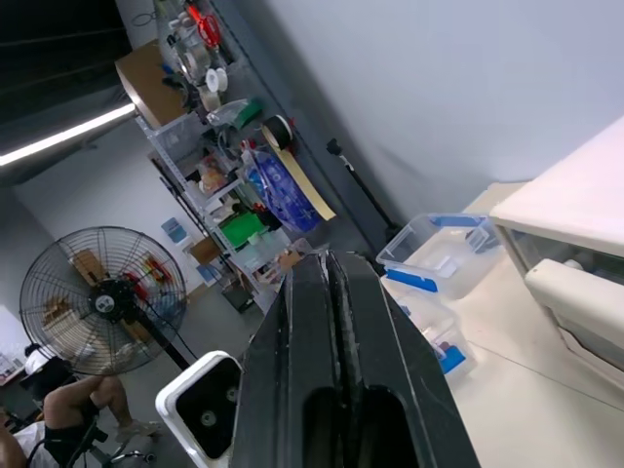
Q1. Of the spot at pixel (x=582, y=352) and the spot at pixel (x=370, y=74), which is a longer way from the camera?
A1. The spot at pixel (x=370, y=74).

Q2. Of the spot at pixel (x=550, y=226) and the spot at pixel (x=216, y=411), which is a longer way from the camera?
A2. The spot at pixel (x=550, y=226).

Q3. Of the spot at pixel (x=276, y=327) and the spot at pixel (x=177, y=383), which is a longer way from the camera?
A3. The spot at pixel (x=177, y=383).

Q4. Depth of the spot at pixel (x=345, y=301) from the viewer? I need it in centimeters. A rough figure will do. Say it as you would aloud.
A4. Seven centimetres.

Q5. how far is it the spot at pixel (x=582, y=352) to the spot at pixel (x=177, y=383)
I need it in centimeters. A rough figure will do. Say it as you would aloud.
A5. Thirty-six centimetres.

Q6. How far are the spot at pixel (x=550, y=226) and the spot at pixel (x=276, y=327) from each other? I need it in centimeters. A rough figure will do. Say it as you would aloud.
A6. Twenty-eight centimetres.

